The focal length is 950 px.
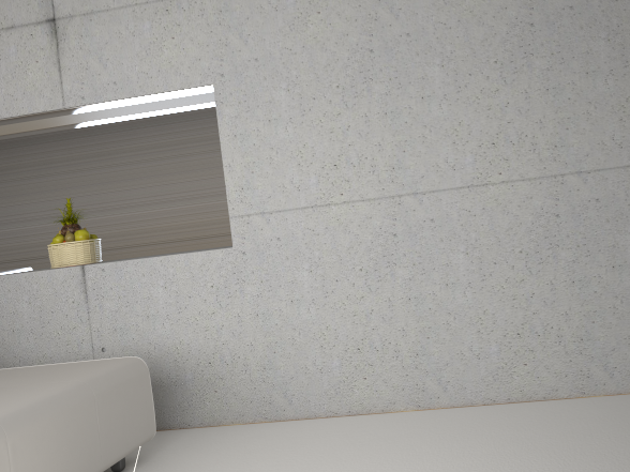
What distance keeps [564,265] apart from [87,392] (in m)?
2.56

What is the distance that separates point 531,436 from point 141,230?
20.5ft

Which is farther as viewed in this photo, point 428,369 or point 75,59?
point 75,59

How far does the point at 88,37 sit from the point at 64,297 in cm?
156

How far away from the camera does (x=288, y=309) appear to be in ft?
17.7

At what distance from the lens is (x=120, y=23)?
554 centimetres

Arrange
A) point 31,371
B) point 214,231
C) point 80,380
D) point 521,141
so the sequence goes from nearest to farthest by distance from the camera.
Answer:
point 80,380 < point 31,371 < point 521,141 < point 214,231

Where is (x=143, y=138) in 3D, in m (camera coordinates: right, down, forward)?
(-1.80, -1.02, 9.85)

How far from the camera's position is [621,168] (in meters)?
5.03

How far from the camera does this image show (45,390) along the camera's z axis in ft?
13.4

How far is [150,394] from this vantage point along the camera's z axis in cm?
490

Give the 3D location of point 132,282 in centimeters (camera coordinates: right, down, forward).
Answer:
(-108, 27, 558)

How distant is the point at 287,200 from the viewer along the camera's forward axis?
5381 mm

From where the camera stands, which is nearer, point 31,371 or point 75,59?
point 31,371

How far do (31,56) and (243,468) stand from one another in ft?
9.34

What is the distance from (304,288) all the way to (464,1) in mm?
1820

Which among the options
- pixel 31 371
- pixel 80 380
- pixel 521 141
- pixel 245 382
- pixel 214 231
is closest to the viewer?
pixel 80 380

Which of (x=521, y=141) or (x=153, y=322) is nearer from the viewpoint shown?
(x=521, y=141)

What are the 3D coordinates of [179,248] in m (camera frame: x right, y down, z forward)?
(-1.41, 0.13, 9.81)

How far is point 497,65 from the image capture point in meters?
5.13

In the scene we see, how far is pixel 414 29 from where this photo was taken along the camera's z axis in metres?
5.21

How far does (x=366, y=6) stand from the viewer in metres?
5.26

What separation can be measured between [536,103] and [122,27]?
2.43 metres
